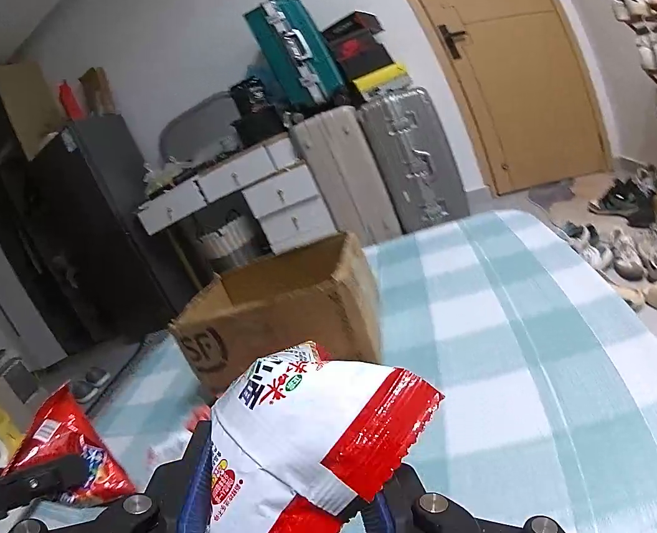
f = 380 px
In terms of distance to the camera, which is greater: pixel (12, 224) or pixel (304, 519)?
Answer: Pixel (12, 224) is further away.
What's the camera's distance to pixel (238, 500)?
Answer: I'd estimate 80 millimetres.
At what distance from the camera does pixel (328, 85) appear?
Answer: About 1814 millimetres from the camera.
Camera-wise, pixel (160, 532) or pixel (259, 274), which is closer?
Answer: Pixel (160, 532) is closer.
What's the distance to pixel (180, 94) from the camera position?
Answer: Close to 2309 millimetres.
